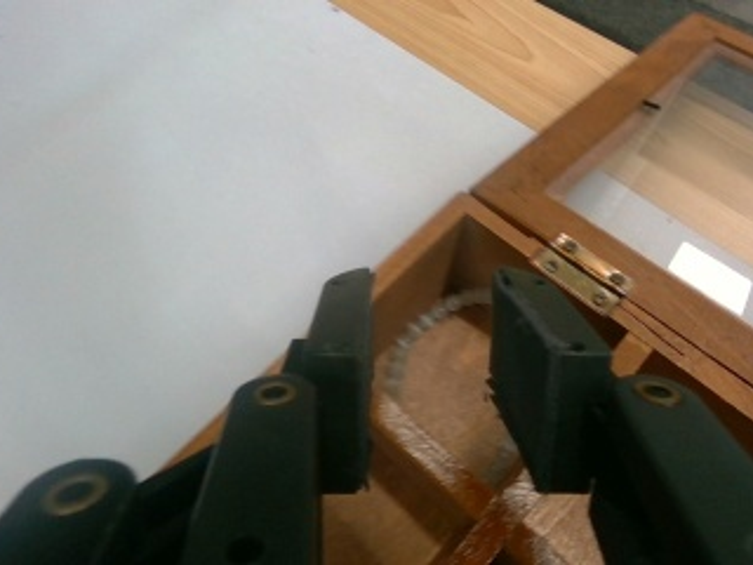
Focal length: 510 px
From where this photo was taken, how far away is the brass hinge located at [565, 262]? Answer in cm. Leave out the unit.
15

